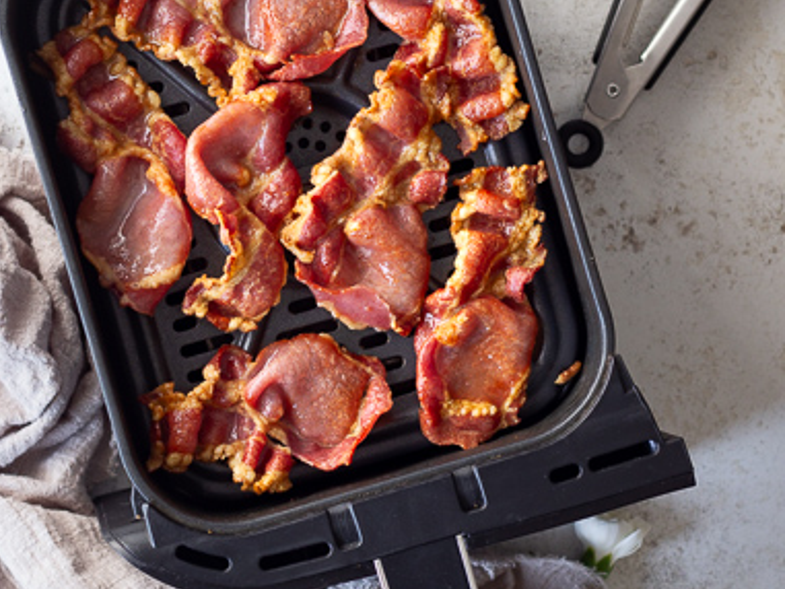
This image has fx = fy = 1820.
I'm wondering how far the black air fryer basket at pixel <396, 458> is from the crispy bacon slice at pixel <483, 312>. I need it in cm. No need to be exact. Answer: 6 cm
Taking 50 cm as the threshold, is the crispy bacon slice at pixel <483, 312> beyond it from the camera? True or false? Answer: True
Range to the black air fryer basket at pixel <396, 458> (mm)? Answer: 684 mm
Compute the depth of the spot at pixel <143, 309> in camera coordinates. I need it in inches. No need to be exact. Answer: 27 in
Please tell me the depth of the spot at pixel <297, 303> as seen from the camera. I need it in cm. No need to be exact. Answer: 69 cm
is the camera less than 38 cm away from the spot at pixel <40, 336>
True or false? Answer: False
